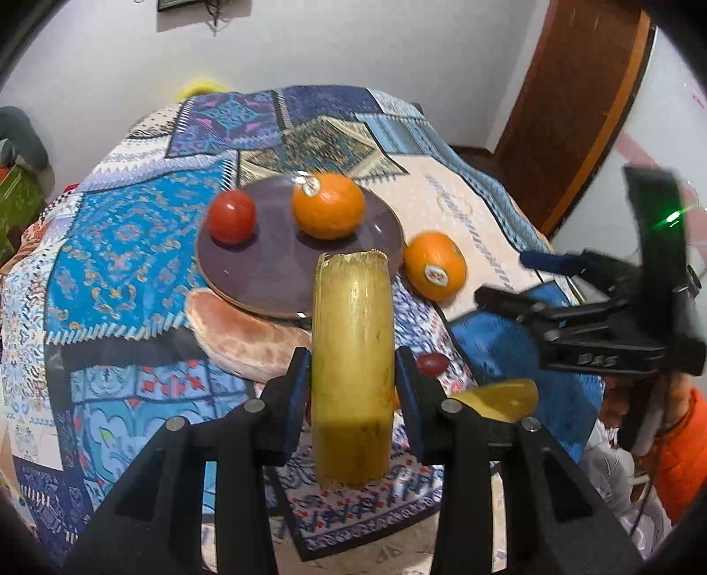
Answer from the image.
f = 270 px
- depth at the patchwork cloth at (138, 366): 0.154 metres
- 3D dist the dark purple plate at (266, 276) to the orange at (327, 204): 0.079 metres
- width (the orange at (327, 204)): 0.065 metres
